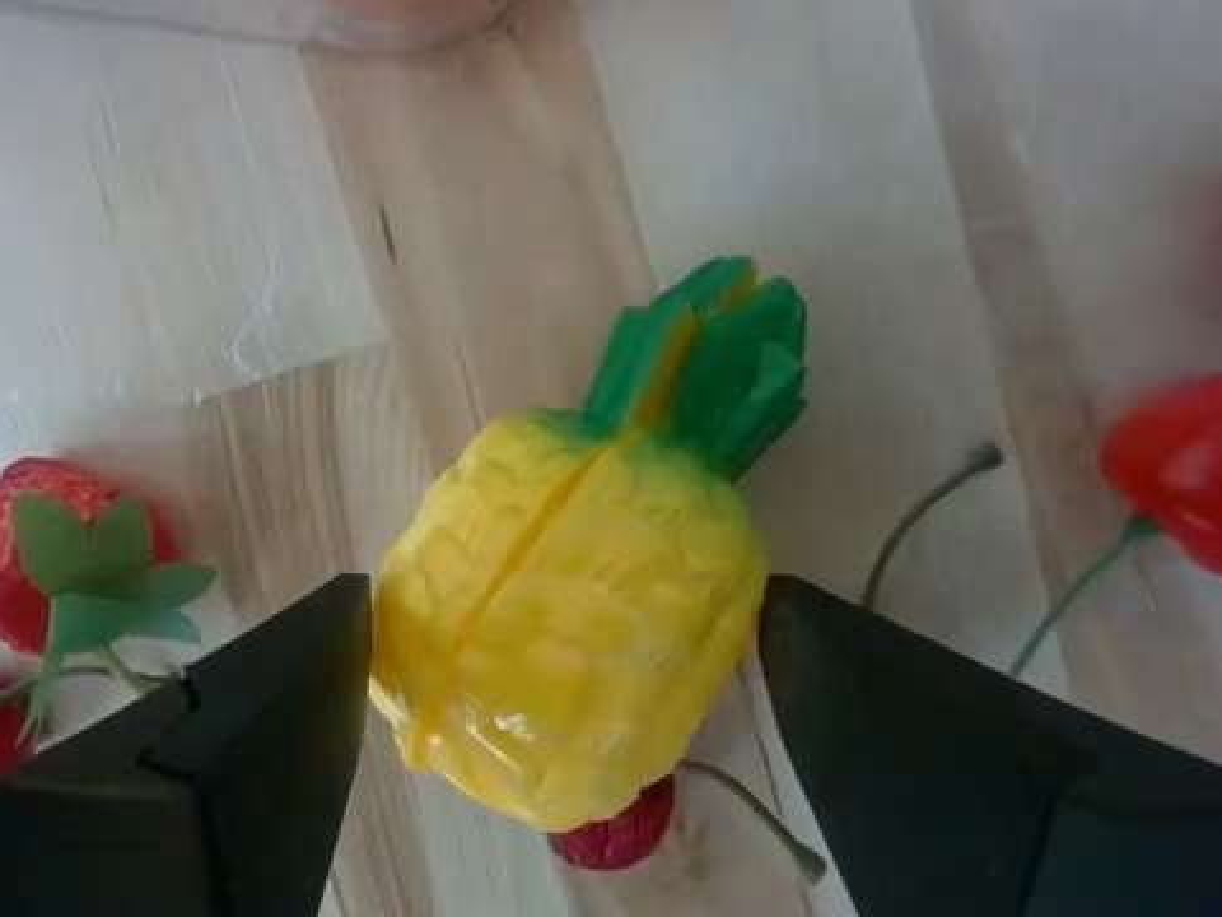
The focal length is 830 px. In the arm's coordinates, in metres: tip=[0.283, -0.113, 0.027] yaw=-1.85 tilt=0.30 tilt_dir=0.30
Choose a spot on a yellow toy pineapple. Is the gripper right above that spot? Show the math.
Yellow toy pineapple: pixel (574, 576)
Going straight down, the gripper lands at: (569, 610)
Offset right in the picture ≈ 0.001 m
Offset up in the picture ≈ 0.007 m
Picture right, in the arm's axes = (cos(yaw), sin(yaw)) = (cos(-1.85), sin(-1.85)) = (-0.276, -0.961)
Picture up, in the arm's axes = (-sin(yaw), cos(yaw)) = (0.961, -0.276)
Move = offset right × picture right + offset up × picture up = 0.001 × (-0.276, -0.961) + 0.007 × (0.961, -0.276) = (0.006, -0.003) m
Goal = tip + move = (0.283, -0.113) + (0.006, -0.003) = (0.289, -0.116) m
Length of the move = √(0.006² + (-0.003)²) = 0.007 m
Lined up (within 0.02 m)? 0.007 < 0.02, so yes
